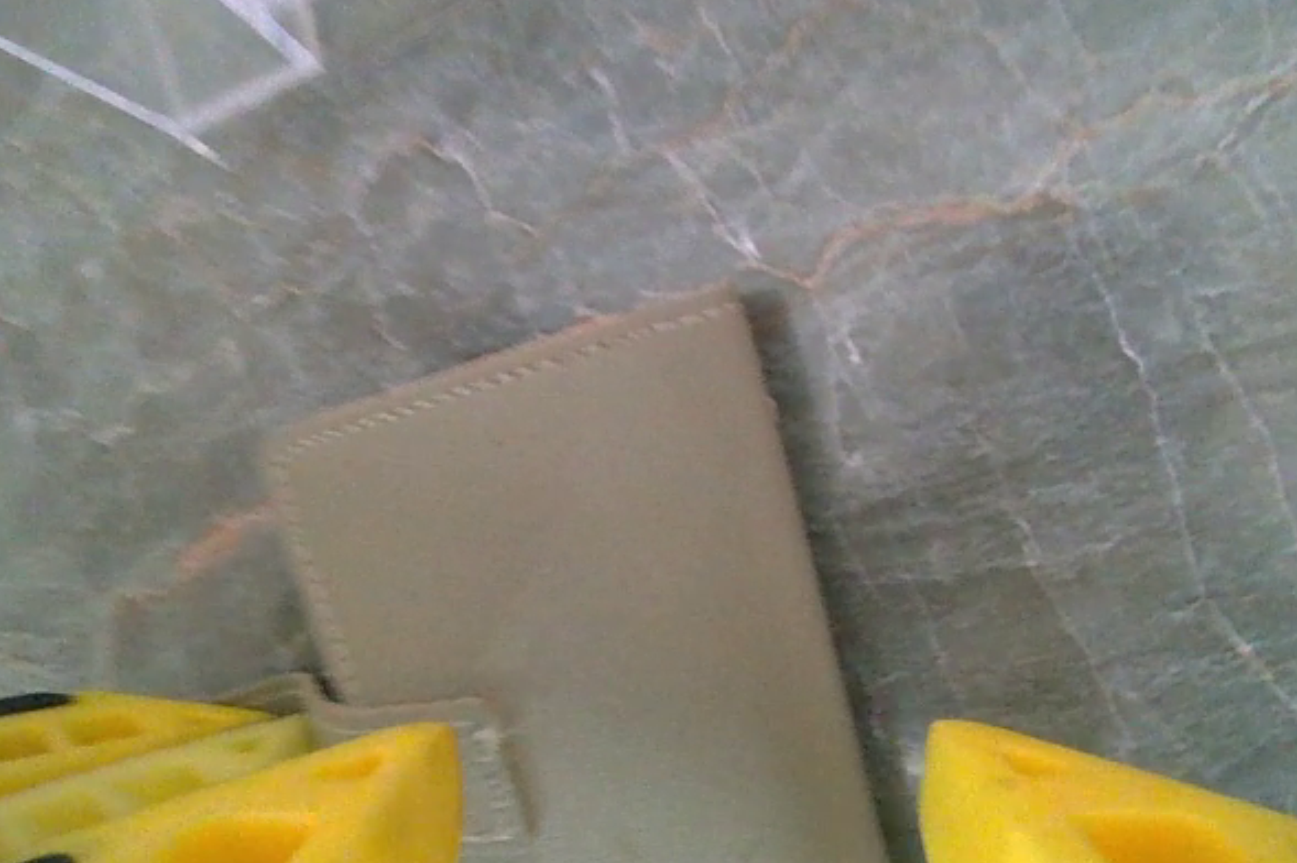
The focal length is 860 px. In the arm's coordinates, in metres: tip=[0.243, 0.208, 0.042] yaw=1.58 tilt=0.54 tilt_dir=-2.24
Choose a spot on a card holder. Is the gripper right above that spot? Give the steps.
Card holder: at (569, 580)
Spot straight below the gripper: (740, 707)
Error right in the picture ≈ -0.022 m
Error up in the picture ≈ 0.014 m
Picture right, in the arm's axes = (cos(yaw), sin(yaw)) = (cos(1.58), sin(1.58)) = (-0.009, 1.000)
Picture up, in the arm's axes = (-sin(yaw), cos(yaw)) = (-1.000, -0.009)
Move = error right × picture right + error up × picture up = -0.022 × (-0.009, 1.000) + 0.014 × (-1.000, -0.009) = (-0.014, -0.022) m
Target = tip + move = (0.243, 0.208) + (-0.014, -0.022) = (0.229, 0.186) m
Distance to move = √((-0.014)² + (-0.022)²) = 0.026 m
Lined up (within 0.02 m)? 0.026 ≥ 0.02, so no
